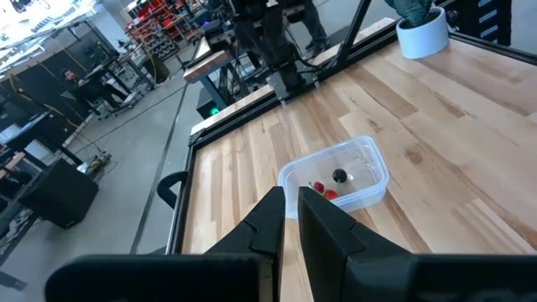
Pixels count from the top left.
How far must the jaws travel forward to reach the level of the dark round berry located at (340,174)?
33.3 cm
hmm, the dark round berry located at (340,174)... left of my hand or right?
right
